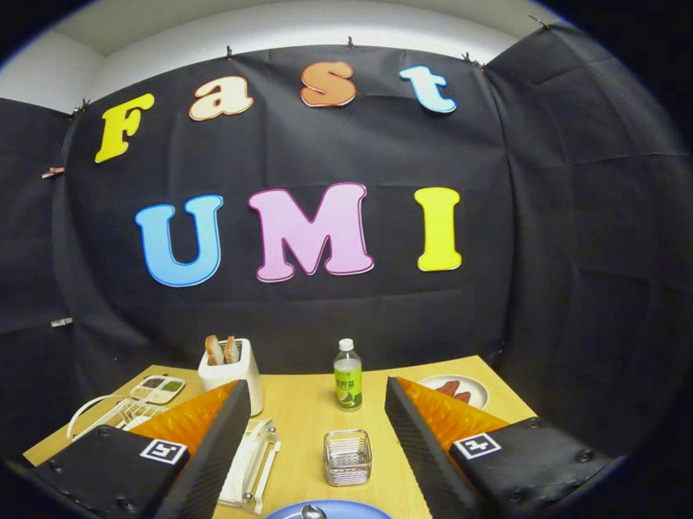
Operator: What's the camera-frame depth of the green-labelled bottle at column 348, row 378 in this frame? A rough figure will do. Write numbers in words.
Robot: Fifty-three centimetres.
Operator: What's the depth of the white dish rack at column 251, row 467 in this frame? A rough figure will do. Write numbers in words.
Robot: Thirty centimetres.
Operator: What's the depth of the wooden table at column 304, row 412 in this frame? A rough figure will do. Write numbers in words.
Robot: Fifty-five centimetres.
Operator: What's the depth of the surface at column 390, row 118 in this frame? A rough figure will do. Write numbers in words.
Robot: Eighty-one centimetres.
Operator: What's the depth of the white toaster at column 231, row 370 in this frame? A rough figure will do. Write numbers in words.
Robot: Forty-nine centimetres.
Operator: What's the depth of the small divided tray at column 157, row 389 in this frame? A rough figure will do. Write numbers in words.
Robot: Fifty-five centimetres.
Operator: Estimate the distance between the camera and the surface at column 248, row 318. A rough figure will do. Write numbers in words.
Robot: Seventy-seven centimetres.
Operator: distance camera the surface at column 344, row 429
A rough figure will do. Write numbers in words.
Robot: Forty-eight centimetres.
